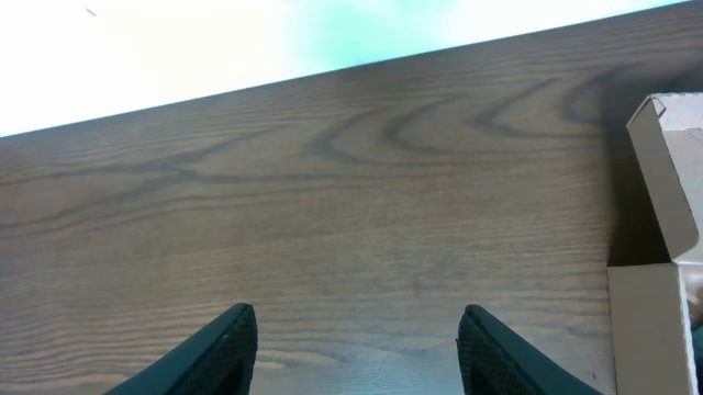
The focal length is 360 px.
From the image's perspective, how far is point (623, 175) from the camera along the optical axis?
384 millimetres

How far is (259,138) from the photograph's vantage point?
18.17 inches

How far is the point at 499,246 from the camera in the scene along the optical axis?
0.39 meters

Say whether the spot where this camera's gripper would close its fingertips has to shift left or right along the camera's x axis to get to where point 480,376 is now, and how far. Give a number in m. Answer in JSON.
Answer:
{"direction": "right", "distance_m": 0.030}

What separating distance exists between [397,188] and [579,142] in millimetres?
211

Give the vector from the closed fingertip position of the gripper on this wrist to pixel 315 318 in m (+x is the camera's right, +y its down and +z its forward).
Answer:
(-0.042, 0.103, 0.308)

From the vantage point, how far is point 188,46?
390mm

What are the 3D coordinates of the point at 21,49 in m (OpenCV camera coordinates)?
(-0.344, -0.153, 0.366)

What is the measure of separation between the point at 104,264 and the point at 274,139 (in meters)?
0.27

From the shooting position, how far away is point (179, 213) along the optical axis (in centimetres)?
45.8

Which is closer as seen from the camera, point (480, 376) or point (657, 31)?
point (480, 376)

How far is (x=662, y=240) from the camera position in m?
0.36

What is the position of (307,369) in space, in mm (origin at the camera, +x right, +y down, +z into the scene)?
(-52, 190, 394)

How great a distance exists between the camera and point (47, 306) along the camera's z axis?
460 millimetres

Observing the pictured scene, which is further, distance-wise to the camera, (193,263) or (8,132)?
(8,132)

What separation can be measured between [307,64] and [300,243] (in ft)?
0.73

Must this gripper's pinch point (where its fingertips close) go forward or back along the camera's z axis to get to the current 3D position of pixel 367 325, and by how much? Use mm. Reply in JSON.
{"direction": "forward", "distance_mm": 298}

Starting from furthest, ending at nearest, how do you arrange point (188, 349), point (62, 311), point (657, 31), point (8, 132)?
point (8, 132) → point (62, 311) → point (657, 31) → point (188, 349)

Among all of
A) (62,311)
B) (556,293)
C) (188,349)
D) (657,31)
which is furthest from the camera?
(62,311)

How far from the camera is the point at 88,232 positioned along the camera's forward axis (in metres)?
0.47

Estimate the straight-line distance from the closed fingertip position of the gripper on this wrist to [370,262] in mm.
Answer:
315

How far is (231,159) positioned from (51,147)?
286 millimetres

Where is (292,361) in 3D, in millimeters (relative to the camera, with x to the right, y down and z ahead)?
(-68, 183, 398)

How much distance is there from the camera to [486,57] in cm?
43.6

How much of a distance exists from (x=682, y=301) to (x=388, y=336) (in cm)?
25.3

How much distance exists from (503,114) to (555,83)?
71mm

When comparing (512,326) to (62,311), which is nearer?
(512,326)
